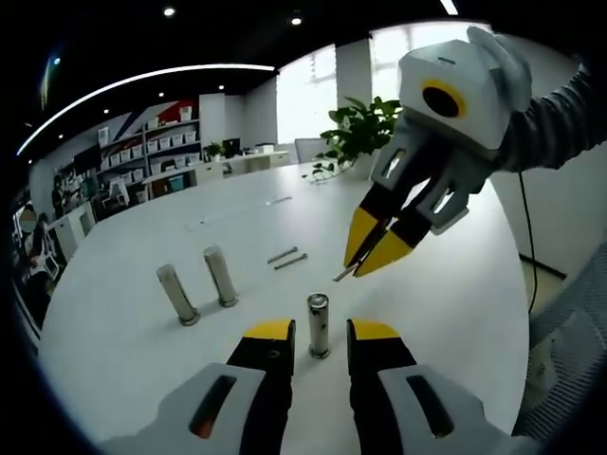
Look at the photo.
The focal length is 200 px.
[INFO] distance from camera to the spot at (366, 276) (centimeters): 24
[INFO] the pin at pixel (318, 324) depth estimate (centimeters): 12
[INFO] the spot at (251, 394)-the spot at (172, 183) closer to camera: spot at (251, 394)
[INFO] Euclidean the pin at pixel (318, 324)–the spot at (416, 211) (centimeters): 10
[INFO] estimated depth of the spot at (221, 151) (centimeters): 287
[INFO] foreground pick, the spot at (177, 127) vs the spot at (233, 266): spot at (233, 266)
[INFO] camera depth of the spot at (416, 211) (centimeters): 12
